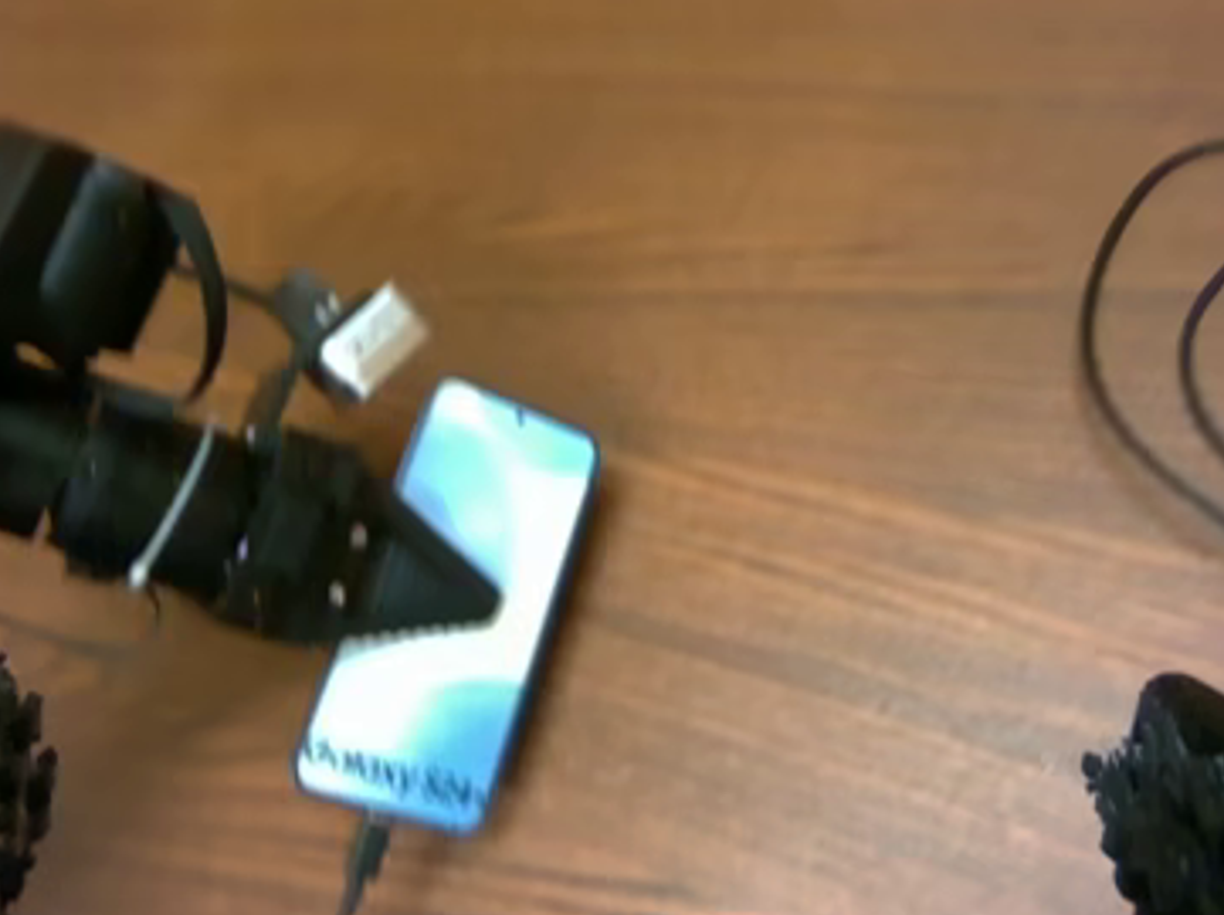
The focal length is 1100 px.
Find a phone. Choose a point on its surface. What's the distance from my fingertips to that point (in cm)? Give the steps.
Where the fingertips would meet: at (595, 728), depth ≈ 9.5 cm
Phone: at (415, 720), depth ≈ 42.1 cm
Ahead = object depth − fingertip depth = 42.1 − 9.5 = 32.6 cm
Right of the fingertips ≈ -7.0 cm
Down from the fingertips ≈ 11.7 cm
Distance = √(ahead² + right² + down²) = √(32.6² + (-7.0)² + 11.7²) = 35.3 cm
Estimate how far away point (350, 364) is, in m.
0.392
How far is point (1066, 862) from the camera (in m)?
0.369
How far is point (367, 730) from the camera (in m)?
0.418
